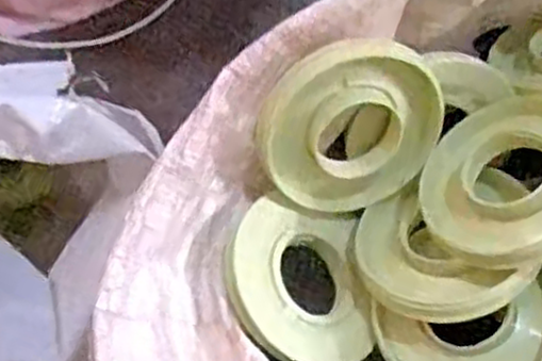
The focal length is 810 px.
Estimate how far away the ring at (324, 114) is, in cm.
55.6
